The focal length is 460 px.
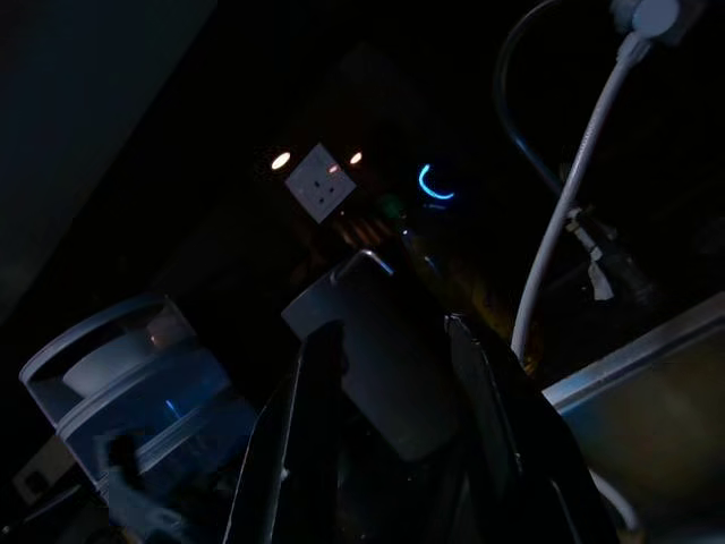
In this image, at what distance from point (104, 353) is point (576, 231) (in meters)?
0.645

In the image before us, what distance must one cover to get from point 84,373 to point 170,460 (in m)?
0.175

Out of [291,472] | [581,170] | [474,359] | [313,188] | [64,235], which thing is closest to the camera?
[291,472]

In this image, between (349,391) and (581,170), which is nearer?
(581,170)

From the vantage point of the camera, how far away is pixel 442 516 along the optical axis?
0.435 m

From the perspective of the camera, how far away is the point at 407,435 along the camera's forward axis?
540mm

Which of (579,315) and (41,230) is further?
(41,230)

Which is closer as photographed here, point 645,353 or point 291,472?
point 291,472

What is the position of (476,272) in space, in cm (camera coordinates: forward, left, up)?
(55.7, -14.3, -1.8)

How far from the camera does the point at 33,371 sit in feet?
2.053

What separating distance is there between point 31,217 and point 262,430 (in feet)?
2.993

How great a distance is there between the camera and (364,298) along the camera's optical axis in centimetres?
54.1

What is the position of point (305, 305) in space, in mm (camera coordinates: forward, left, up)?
(547, 67, -57)

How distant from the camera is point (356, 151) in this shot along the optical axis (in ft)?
2.091

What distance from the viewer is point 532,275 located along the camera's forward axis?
1.337 feet

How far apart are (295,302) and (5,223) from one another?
23.22 inches

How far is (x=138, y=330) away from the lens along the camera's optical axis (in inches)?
26.47

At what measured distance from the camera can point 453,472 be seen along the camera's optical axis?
1.645 ft

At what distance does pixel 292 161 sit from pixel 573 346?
455 millimetres

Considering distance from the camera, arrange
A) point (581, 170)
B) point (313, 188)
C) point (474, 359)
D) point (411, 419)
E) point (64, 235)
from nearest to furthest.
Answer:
point (474, 359)
point (581, 170)
point (411, 419)
point (313, 188)
point (64, 235)

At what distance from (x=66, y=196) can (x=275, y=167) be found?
401mm

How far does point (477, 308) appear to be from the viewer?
1.760 feet

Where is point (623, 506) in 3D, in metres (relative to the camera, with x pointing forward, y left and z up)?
(0.378, -0.224, -0.212)
